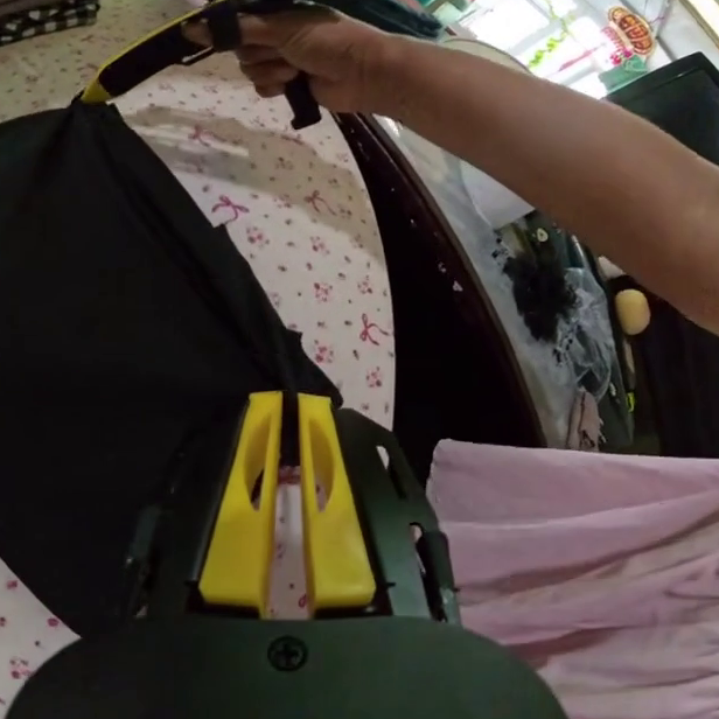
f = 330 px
Input: Report the depth value at pixel (246,237).
Output: 250 mm
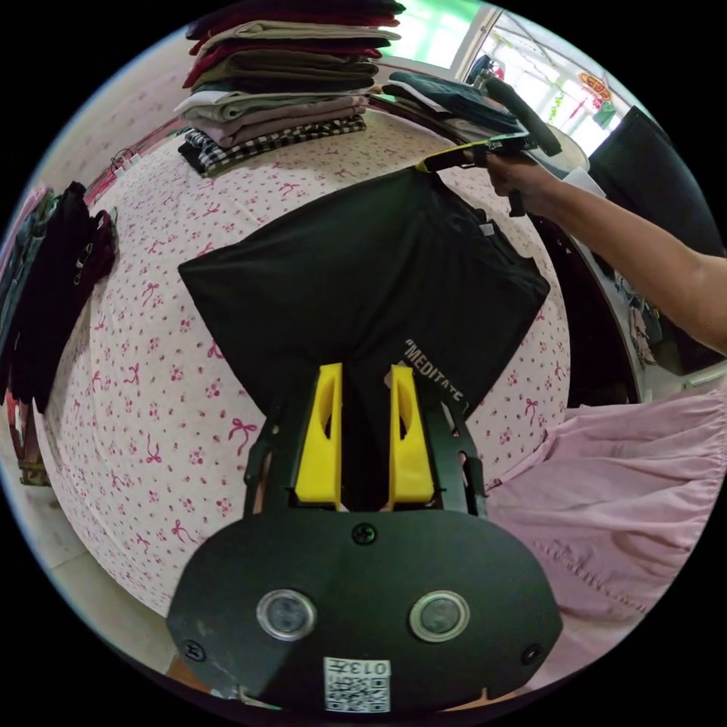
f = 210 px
Input: Report the depth value at pixel (455,351).
Output: 230 mm
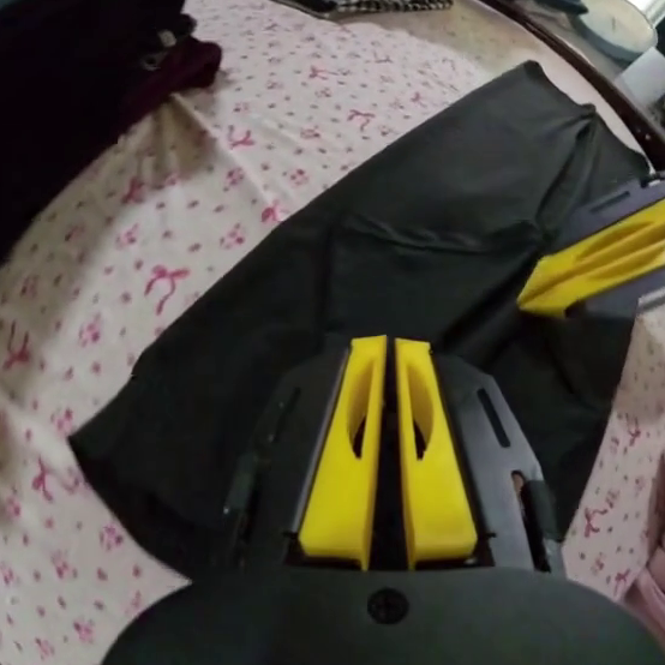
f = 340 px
Input: Report the depth value at pixel (183,333).
Output: 211 mm
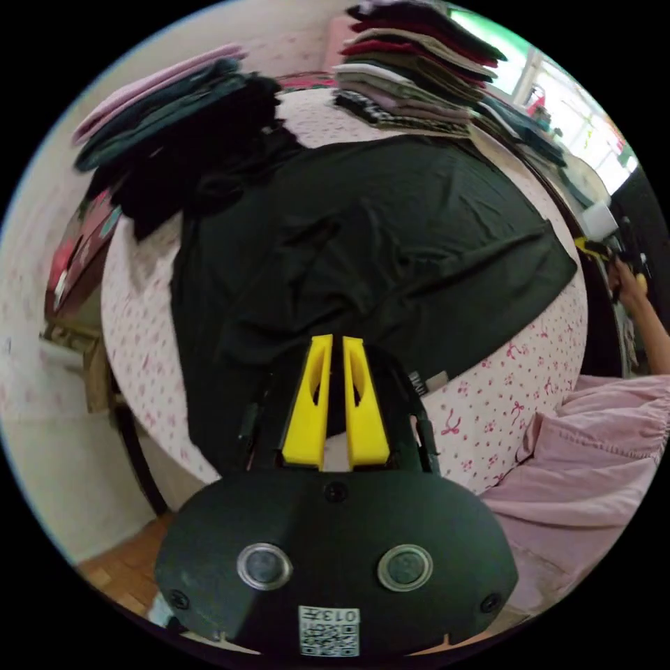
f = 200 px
Input: Report the depth value at pixel (410,361).
Output: 221 mm
